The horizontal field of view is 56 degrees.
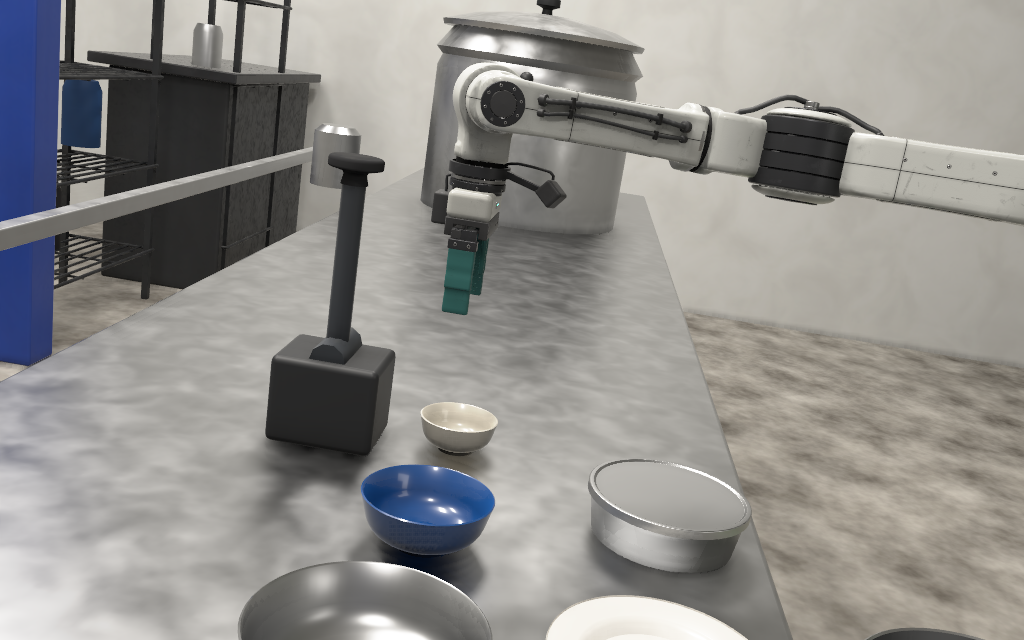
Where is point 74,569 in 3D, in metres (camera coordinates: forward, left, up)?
(0.769, 0.351, -0.200)

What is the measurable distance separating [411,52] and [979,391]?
378.9 centimetres

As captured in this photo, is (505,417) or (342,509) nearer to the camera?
(342,509)

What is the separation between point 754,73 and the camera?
565.5cm

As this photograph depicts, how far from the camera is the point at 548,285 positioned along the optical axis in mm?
2034

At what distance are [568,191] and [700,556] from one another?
1.864 meters

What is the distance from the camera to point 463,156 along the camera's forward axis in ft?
3.431

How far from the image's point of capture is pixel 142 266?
4544 mm

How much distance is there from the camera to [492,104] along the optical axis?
0.966 meters

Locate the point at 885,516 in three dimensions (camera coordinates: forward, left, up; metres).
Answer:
(3.396, -1.322, -0.696)

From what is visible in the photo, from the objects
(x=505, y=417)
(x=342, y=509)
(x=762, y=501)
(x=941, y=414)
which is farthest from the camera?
(x=941, y=414)

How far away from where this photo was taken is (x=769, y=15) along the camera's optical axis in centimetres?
556.9

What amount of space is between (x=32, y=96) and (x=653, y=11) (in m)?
3.553

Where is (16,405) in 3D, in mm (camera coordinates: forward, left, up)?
(1054, 544, -94)

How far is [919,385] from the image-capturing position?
5.175m

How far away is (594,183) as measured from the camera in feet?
8.921

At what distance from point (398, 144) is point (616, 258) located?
3744 millimetres

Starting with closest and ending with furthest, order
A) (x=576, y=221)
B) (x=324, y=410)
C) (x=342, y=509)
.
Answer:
(x=342, y=509), (x=324, y=410), (x=576, y=221)

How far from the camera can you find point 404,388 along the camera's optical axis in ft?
4.233

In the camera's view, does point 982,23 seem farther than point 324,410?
Yes

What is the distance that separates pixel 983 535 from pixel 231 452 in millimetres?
3110

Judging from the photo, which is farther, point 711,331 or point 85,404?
point 711,331

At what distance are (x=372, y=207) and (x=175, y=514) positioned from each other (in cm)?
184.5
